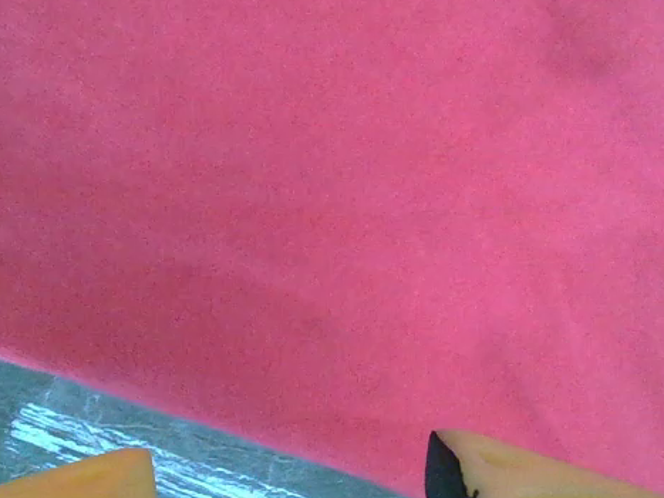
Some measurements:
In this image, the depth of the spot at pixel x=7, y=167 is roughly 10.1cm.
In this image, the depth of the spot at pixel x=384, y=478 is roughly 15.1cm.
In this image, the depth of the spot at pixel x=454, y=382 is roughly 15.2cm.
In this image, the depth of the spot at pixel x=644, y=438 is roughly 18.5cm.
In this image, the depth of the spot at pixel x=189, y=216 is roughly 11.6cm.
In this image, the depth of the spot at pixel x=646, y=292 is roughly 17.1cm.
